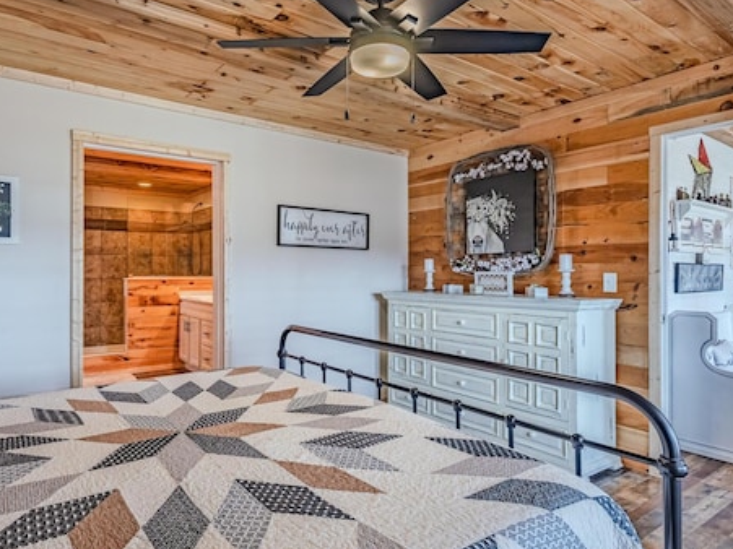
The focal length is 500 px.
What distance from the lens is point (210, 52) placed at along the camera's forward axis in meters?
2.60

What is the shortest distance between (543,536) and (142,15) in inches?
96.6

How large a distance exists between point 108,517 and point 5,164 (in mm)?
2536

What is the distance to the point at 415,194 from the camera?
15.4ft

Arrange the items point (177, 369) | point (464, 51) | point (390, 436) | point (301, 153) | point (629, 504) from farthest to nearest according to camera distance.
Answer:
point (177, 369), point (301, 153), point (629, 504), point (464, 51), point (390, 436)

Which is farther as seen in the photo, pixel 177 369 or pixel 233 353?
pixel 177 369

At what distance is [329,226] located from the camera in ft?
13.6

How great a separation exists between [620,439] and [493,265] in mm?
1448

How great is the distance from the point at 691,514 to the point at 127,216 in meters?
6.78

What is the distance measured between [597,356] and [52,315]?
3.32m

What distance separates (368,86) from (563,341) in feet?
6.36

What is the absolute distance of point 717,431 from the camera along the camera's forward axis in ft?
11.4

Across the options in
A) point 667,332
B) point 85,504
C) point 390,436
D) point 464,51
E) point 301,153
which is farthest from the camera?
point 301,153

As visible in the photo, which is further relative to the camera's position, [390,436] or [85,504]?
[390,436]

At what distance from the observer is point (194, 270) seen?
7009mm

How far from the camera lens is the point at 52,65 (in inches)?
106

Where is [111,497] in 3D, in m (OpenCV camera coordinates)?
(-0.57, 0.50, 1.09)

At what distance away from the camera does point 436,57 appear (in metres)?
2.71

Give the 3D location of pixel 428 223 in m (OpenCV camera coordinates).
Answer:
(0.54, -0.46, 4.57)

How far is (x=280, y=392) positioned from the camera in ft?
6.77

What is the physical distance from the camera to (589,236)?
11.5 feet

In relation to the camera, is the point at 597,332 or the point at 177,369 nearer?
the point at 597,332

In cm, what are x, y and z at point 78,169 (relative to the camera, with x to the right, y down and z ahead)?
(-177, -65, 295)
